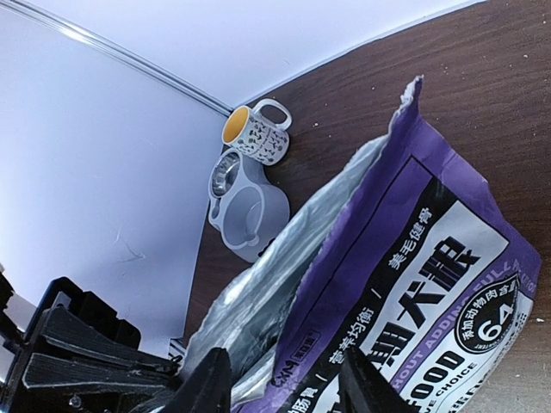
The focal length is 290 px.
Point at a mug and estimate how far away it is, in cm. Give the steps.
Pixel: (259, 138)
Endpoints: (232, 113), (289, 142)
Span in the image = sqrt((289 - 232)^2 + (142 - 113)^2) = 64 px
Real span ≈ 13.5 cm
Depth = focal length * real span / span in the image = 290 * 13.5 / 64 = 61.2 cm
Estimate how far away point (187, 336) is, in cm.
67.3
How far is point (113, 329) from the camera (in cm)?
15.4
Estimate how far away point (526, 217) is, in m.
0.253
